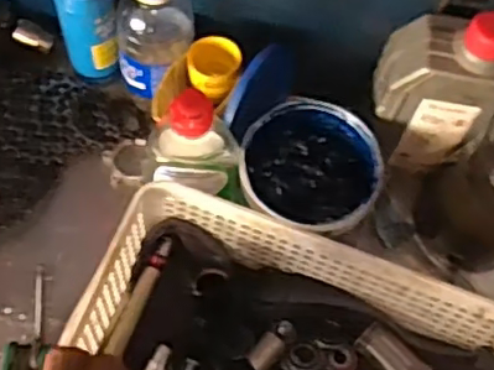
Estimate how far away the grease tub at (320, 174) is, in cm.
56.9
